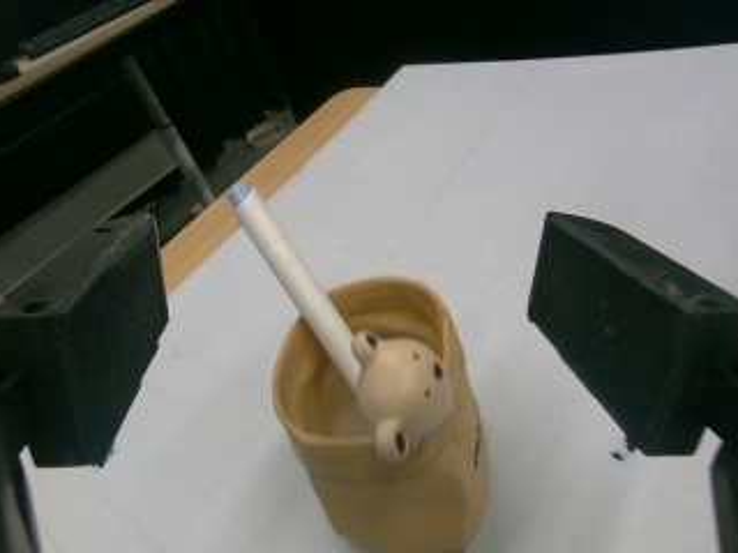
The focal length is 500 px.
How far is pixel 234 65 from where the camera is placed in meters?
2.140

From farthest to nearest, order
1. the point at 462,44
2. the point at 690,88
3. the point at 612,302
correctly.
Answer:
the point at 462,44
the point at 690,88
the point at 612,302

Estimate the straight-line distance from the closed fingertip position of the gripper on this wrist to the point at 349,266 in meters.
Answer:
0.234

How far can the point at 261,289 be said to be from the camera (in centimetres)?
35.0

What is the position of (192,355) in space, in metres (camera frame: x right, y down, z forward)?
(-0.115, 0.052, 0.317)

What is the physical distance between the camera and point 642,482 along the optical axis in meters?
0.198

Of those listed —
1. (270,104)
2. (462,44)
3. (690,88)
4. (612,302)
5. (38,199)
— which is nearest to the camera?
(612,302)

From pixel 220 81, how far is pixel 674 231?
2160mm

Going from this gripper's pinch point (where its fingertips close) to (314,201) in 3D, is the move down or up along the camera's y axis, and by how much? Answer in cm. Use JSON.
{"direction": "up", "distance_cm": 5.8}

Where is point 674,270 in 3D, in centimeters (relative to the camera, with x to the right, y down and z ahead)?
(4.9, -0.1, 8.5)

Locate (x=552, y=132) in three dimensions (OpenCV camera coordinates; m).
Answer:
(0.137, -0.109, 0.391)

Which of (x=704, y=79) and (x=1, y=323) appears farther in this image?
(x=704, y=79)

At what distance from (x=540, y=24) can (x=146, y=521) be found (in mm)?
724

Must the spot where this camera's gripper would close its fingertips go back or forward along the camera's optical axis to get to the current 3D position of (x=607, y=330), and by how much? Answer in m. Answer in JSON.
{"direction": "back", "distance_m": 0.018}

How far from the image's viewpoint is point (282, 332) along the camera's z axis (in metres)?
0.311

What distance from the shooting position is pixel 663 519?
188mm

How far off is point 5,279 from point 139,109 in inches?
26.52

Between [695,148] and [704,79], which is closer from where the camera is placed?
[695,148]

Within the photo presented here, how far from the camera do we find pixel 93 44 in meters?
0.968

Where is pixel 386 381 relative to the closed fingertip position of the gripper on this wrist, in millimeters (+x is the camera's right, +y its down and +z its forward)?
(10, 33, 30)

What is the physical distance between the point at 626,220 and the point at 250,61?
87.61 inches

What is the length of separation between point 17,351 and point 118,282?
20mm

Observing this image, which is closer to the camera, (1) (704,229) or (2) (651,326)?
(2) (651,326)

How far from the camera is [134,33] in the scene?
0.999m

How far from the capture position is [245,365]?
0.298 metres

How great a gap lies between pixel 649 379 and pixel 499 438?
0.508 ft

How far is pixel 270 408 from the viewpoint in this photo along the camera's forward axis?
268mm
